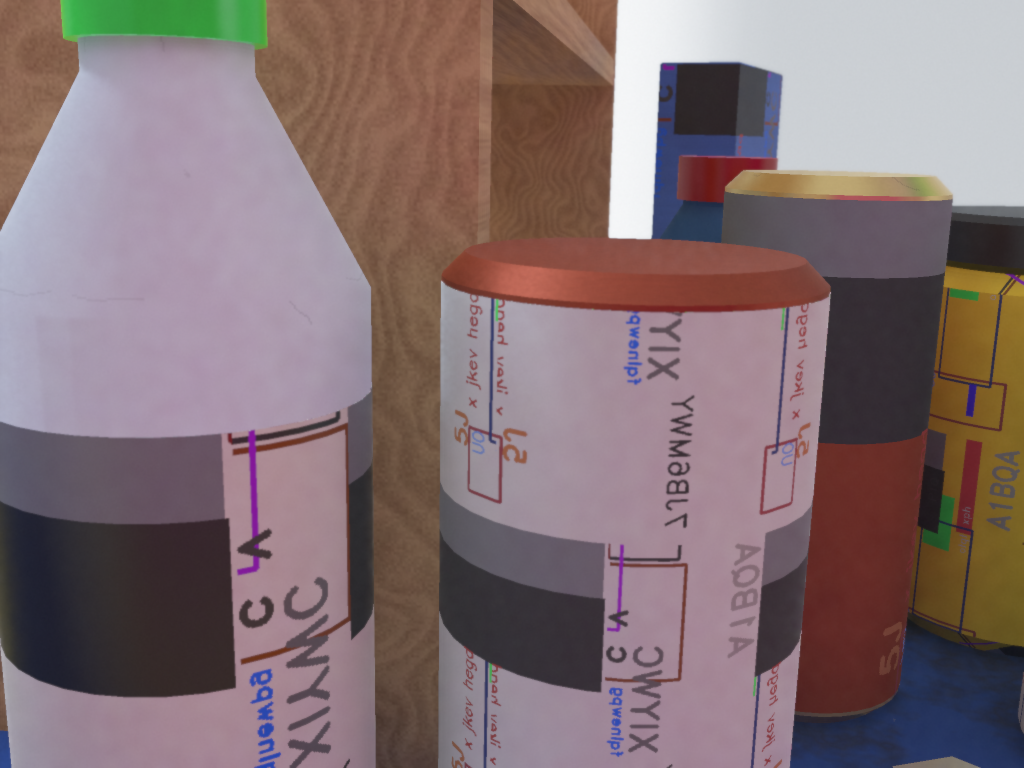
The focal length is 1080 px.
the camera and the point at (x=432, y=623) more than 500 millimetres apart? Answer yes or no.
No
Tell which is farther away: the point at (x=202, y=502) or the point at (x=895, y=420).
Depth comparison of the point at (x=202, y=502) and the point at (x=895, y=420): the farther is the point at (x=895, y=420).
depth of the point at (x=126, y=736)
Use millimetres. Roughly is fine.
The estimated depth of the point at (x=126, y=736) from the camera is 159 millimetres.
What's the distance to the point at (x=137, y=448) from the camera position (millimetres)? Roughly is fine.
From where the picture was taken, the point at (x=137, y=448) is about 150 millimetres away.
